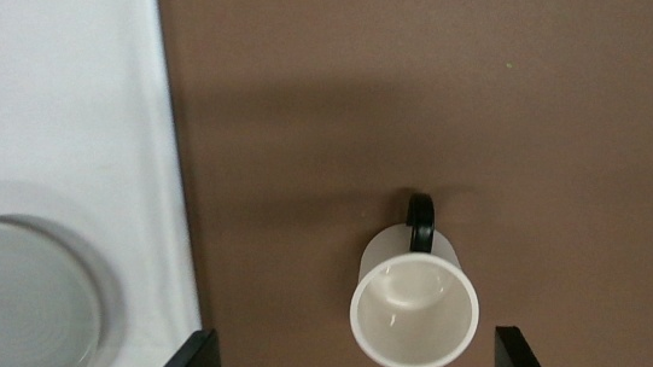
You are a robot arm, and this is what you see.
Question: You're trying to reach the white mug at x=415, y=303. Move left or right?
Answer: Right

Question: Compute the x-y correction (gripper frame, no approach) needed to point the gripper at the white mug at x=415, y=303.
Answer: Right: 0.038 metres, down: 0.096 metres

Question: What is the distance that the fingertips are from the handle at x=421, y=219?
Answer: ~0.203 metres

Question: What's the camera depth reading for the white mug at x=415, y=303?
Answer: ~0.426 metres

